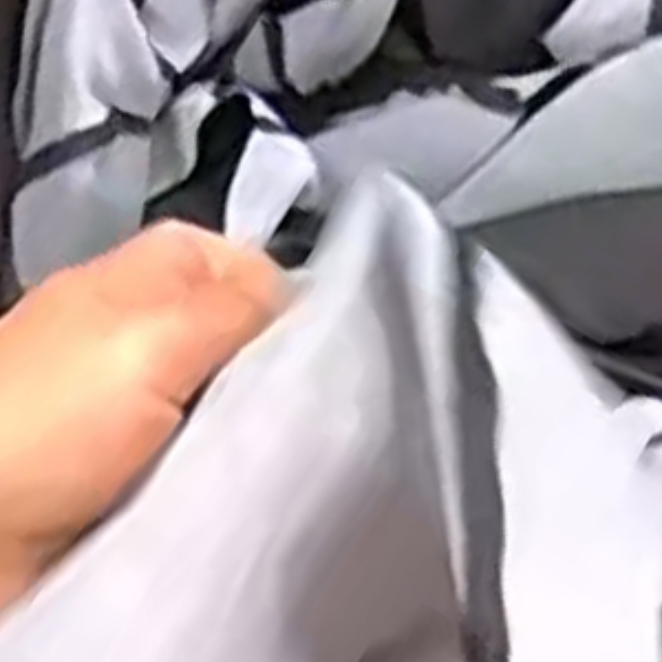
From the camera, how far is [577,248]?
2.189 feet

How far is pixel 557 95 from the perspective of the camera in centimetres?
72.1

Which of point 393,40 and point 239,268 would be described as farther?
point 393,40

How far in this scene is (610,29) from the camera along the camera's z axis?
0.763 m

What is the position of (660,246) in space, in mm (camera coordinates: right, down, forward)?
(130, -34, 671)

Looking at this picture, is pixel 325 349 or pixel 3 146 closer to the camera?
pixel 325 349

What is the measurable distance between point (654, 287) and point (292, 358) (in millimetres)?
346

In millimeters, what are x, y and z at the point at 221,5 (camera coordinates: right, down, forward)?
(-52, -156, 790)

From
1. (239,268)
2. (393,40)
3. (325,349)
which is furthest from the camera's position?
(393,40)

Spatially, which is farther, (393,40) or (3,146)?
(393,40)

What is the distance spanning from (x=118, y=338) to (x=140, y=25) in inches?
15.50

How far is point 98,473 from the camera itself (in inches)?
13.55

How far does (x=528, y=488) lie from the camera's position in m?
0.402

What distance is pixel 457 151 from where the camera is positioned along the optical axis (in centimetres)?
72.3

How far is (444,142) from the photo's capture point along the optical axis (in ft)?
2.373

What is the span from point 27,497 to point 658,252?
38.6cm

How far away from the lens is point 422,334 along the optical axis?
0.388m

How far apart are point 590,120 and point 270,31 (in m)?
0.163

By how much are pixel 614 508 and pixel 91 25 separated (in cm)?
37.7

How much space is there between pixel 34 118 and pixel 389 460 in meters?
0.348

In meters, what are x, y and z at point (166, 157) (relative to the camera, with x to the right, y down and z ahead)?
(-0.078, -0.082, 0.780)

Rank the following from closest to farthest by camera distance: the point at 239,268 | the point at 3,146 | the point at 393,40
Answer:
the point at 239,268 → the point at 3,146 → the point at 393,40

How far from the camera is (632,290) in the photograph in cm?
67.1
